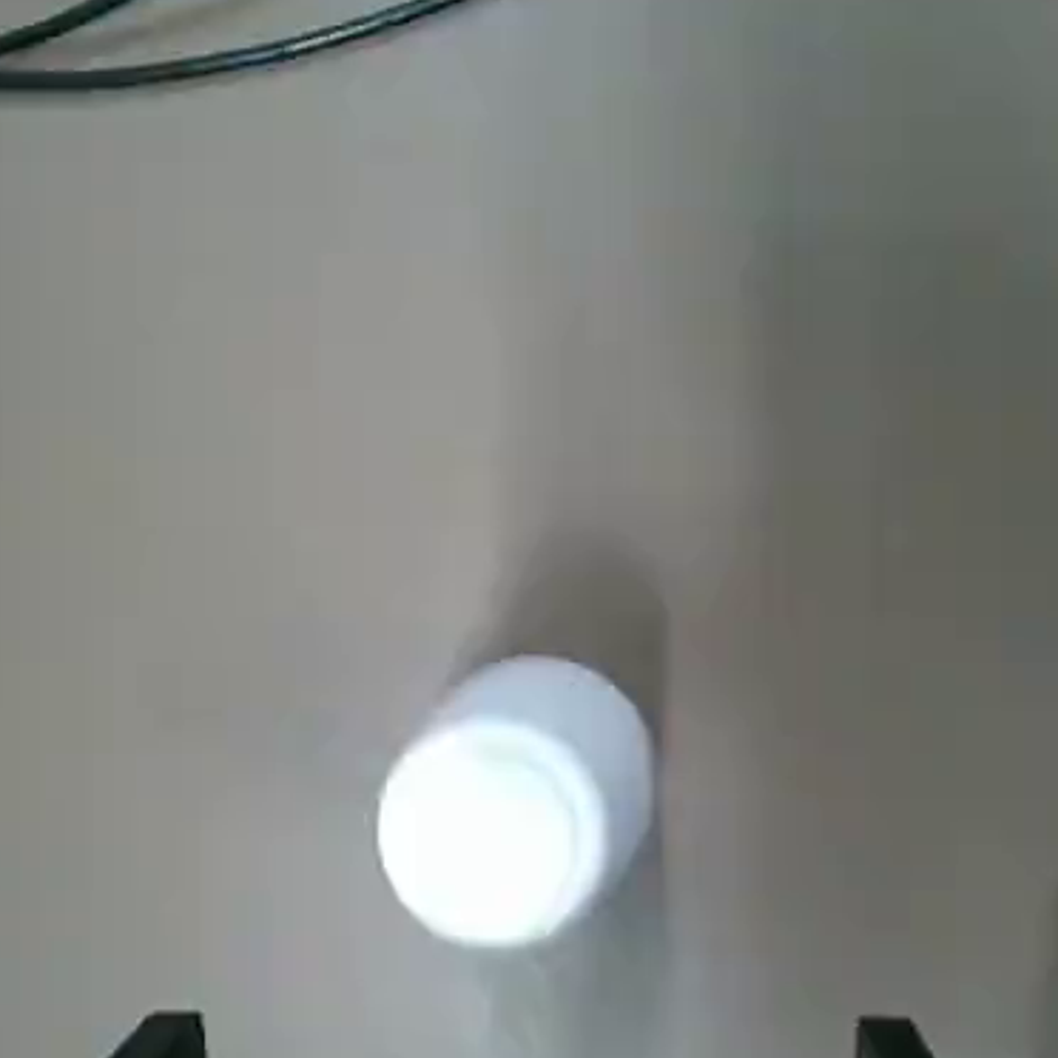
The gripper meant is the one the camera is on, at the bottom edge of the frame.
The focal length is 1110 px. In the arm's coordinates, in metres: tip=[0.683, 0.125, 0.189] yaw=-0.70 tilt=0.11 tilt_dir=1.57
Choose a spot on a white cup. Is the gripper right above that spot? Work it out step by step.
White cup: pixel (513, 794)
Where the gripper would land: (602, 873)
Gap right in the picture ≈ -0.020 m
Gap up in the picture ≈ 0.019 m
Picture right, in the arm's axes = (cos(yaw), sin(yaw)) = (cos(-0.70), sin(-0.70)) = (0.765, -0.644)
Picture up, in the arm's axes = (-sin(yaw), cos(yaw)) = (0.644, 0.765)
Move = gap right · picture right + gap up · picture up = -0.020 · (0.765, -0.644) + 0.019 · (0.644, 0.765) = (-0.003, 0.027) m
Target = tip + move = (0.683, 0.125) + (-0.003, 0.027) = (0.680, 0.152) m
Length of the move = √((-0.003)² + 0.027²) = 0.027 m
Lined up (within 0.02 m)? 0.027 ≥ 0.02, so no
